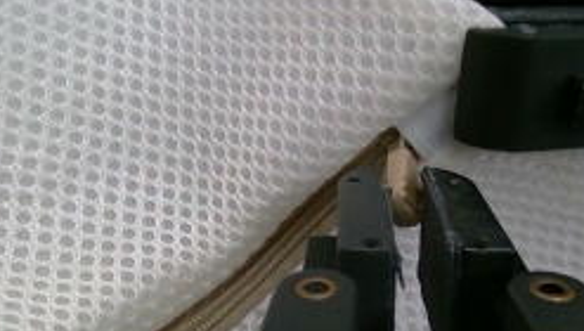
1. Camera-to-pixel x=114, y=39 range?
17.2 cm.
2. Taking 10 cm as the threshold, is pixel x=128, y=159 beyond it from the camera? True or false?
true
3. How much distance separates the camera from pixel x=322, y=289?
Close to 7.1 cm.
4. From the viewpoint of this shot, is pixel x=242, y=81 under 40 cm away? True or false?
true
